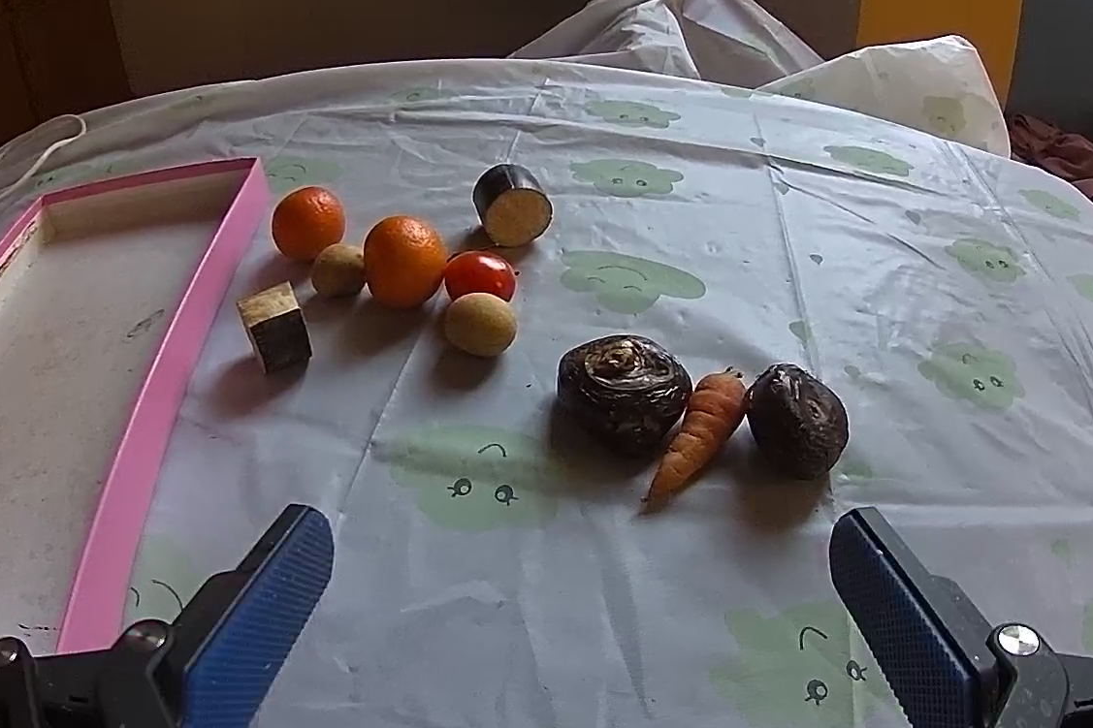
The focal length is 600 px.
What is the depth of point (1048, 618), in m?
0.15
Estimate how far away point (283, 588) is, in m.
0.09
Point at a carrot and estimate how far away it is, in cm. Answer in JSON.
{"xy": [717, 408], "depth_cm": 20.5}
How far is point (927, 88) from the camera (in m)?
0.54
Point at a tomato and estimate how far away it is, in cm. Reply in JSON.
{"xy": [468, 272], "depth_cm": 25.0}
